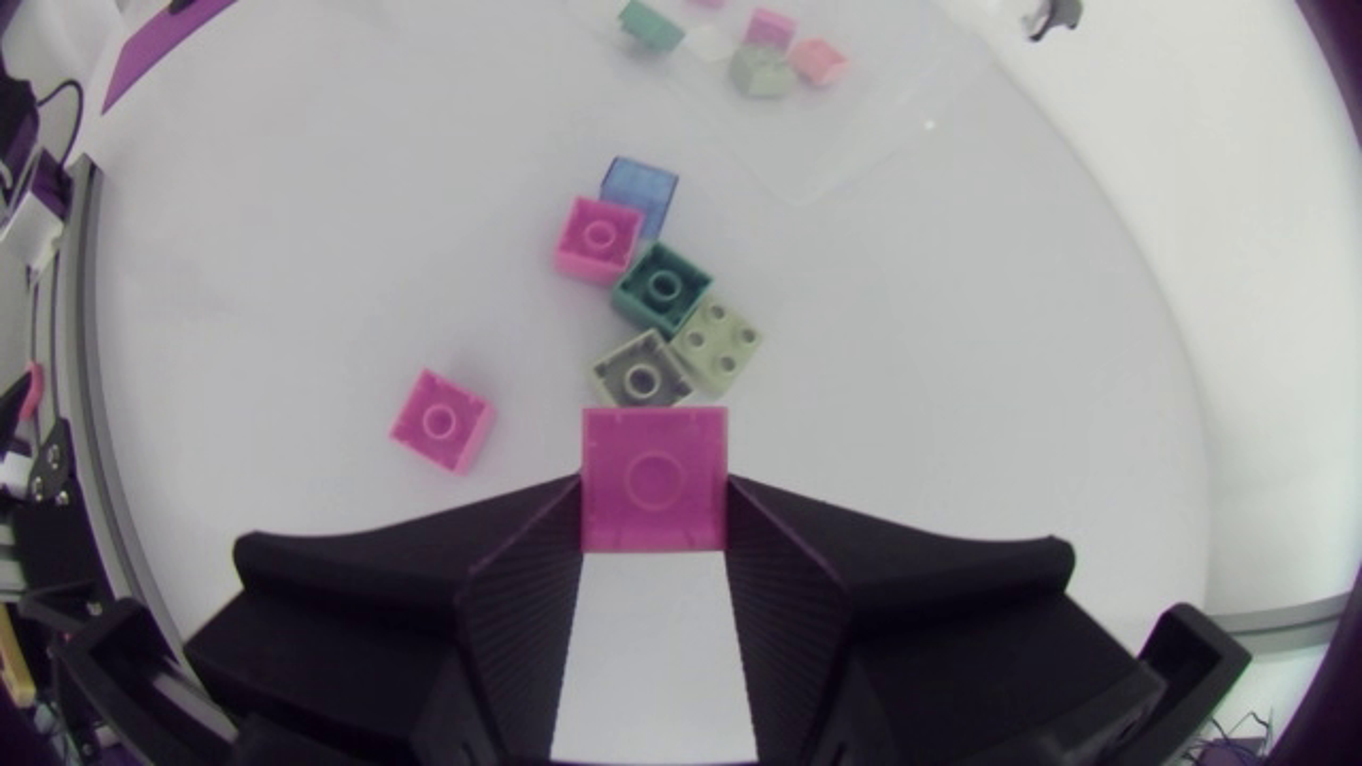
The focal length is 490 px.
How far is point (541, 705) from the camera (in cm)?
6.7
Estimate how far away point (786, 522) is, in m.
0.07
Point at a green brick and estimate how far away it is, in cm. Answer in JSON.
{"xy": [660, 288], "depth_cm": 21.0}
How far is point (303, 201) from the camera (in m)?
0.21
